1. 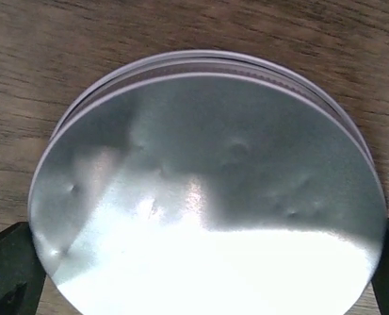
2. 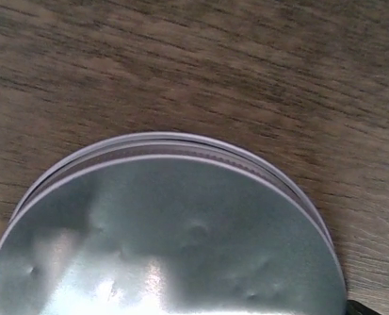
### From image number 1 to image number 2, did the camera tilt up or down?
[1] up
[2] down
1

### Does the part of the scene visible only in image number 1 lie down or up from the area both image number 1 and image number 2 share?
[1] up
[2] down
2

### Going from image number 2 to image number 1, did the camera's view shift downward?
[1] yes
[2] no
1

